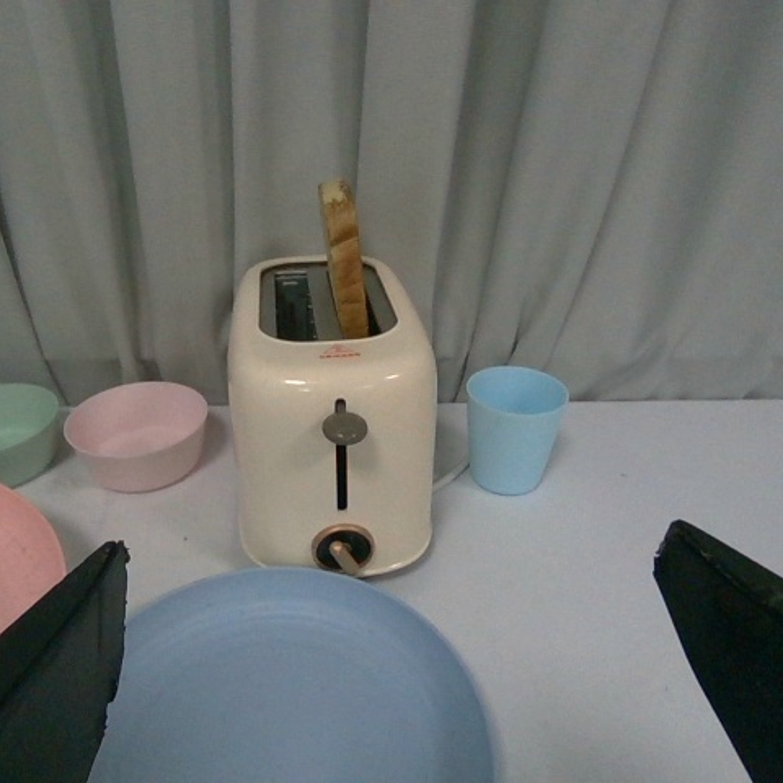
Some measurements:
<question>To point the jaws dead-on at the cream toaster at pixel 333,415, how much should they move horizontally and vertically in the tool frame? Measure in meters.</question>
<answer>right by 0.002 meters, down by 0.115 meters</answer>
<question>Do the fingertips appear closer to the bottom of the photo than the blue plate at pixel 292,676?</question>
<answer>no</answer>
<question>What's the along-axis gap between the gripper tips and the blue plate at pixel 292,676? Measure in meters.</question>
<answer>0.165 meters</answer>
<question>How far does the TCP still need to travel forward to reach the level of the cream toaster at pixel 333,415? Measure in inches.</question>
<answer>8.9 inches</answer>
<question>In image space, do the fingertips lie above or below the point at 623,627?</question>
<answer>above</answer>
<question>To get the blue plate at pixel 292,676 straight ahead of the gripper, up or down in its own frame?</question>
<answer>down</answer>
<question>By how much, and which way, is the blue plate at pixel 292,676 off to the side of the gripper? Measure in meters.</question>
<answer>left by 0.021 meters</answer>
